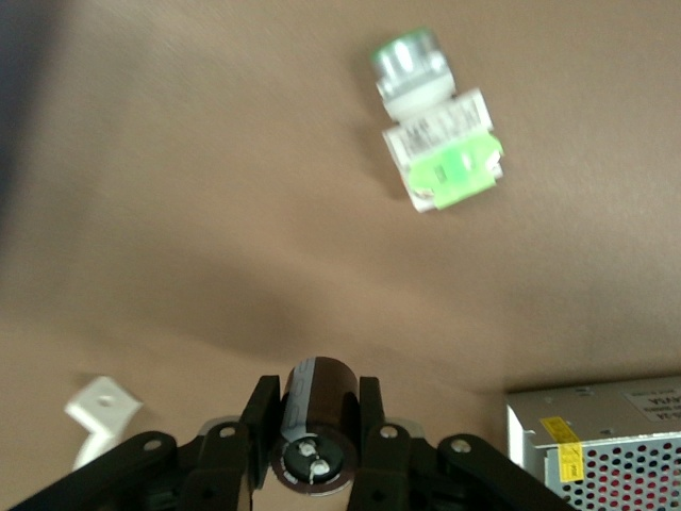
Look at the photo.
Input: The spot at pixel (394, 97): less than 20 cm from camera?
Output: yes
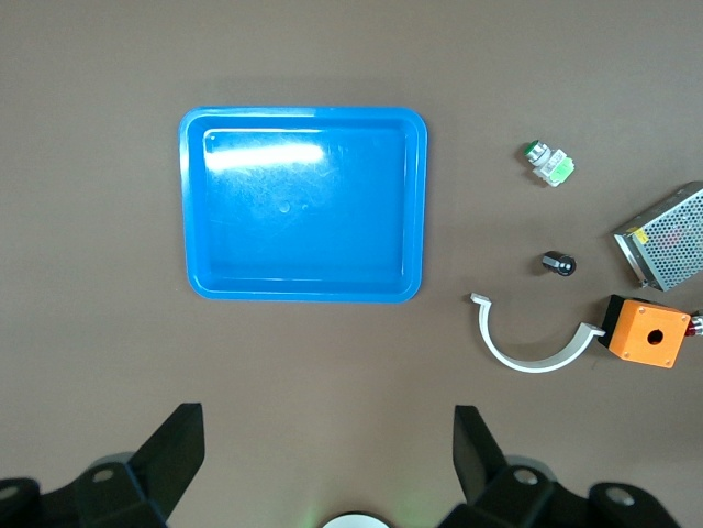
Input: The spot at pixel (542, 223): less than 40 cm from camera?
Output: no
